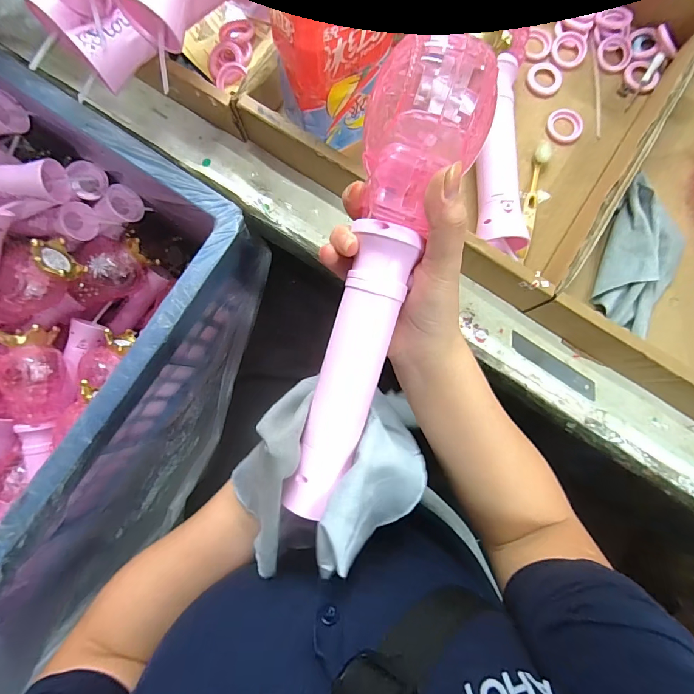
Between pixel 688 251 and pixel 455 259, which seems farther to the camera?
pixel 688 251

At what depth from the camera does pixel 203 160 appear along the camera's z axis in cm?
39.3

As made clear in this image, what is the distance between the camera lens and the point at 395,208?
202 millimetres

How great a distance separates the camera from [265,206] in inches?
15.23

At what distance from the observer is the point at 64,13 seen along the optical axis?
31.3 centimetres

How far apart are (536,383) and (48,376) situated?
61.1cm

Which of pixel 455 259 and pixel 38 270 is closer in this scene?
pixel 455 259

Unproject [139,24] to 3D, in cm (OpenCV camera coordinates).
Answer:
(-17.2, -26.8, 30.5)

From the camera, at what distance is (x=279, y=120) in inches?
13.49

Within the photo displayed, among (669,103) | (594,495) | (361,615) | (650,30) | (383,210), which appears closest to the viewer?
(383,210)

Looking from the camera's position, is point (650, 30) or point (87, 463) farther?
point (650, 30)

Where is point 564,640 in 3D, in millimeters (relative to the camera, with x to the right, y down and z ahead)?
(121, 163, 203)

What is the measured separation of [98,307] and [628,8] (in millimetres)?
784

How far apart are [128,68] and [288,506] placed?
39.1 cm

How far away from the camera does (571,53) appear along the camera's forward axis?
407mm

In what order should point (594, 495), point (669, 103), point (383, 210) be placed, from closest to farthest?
1. point (383, 210)
2. point (669, 103)
3. point (594, 495)

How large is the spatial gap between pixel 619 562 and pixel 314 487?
85.7cm

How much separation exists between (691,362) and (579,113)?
0.948 ft

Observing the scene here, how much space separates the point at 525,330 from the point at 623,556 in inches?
27.17

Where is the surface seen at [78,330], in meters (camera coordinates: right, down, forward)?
(-0.398, -0.024, 0.543)

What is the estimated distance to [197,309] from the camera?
14.92 inches

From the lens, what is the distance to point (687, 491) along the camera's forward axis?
0.35m

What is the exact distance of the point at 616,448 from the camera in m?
0.36
